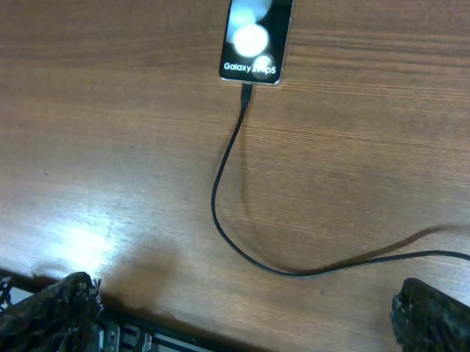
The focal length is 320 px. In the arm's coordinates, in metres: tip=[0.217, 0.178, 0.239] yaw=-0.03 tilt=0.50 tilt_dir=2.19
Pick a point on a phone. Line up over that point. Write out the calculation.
Phone: at (256, 41)
Spot straight below the gripper: (324, 202)
Gap right in the picture ≈ -0.073 m
Gap up in the picture ≈ 0.170 m
Picture right, in the arm's axes = (cos(yaw), sin(yaw)) = (cos(-0.03), sin(-0.03)) = (1.000, -0.030)
Picture up, in the arm's axes = (-sin(yaw), cos(yaw)) = (0.030, 1.000)
Move = gap right * picture right + gap up * picture up = -0.073 * (1.000, -0.030) + 0.170 * (0.030, 1.000) = (-0.068, 0.172) m
New position = tip + move = (0.217, 0.178) + (-0.068, 0.172) = (0.149, 0.350) m
Distance to move = sqrt((-0.068)^2 + 0.172^2) = 0.185 m
Lined up before moving (within 0.02 m)? 0.185 >= 0.02, so no
